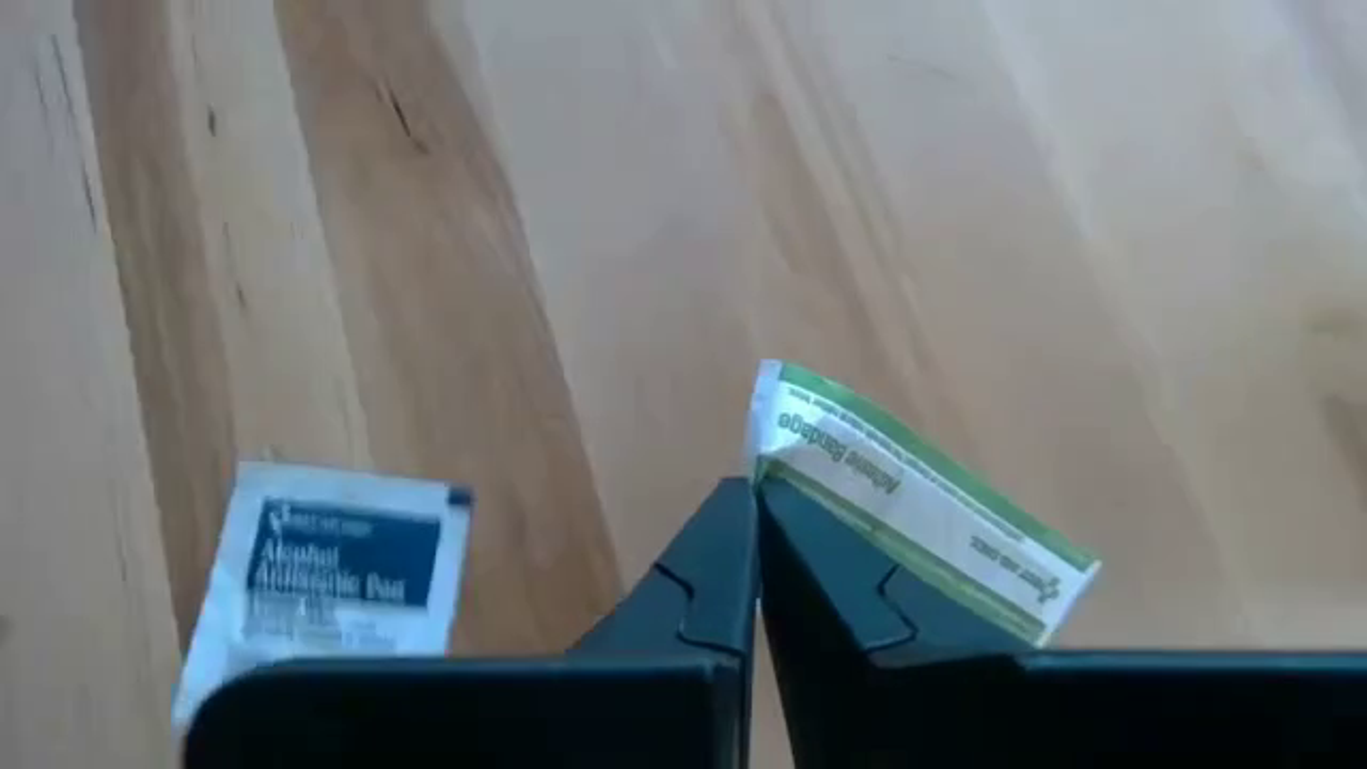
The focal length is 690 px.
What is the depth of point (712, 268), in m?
0.163
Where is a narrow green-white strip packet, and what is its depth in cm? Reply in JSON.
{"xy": [827, 445], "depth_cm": 11.1}
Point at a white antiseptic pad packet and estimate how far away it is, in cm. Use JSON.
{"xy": [334, 577], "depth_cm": 14.3}
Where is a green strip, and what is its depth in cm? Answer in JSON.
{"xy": [966, 488], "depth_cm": 12.3}
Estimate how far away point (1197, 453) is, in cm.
16.3
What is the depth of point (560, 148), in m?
0.166
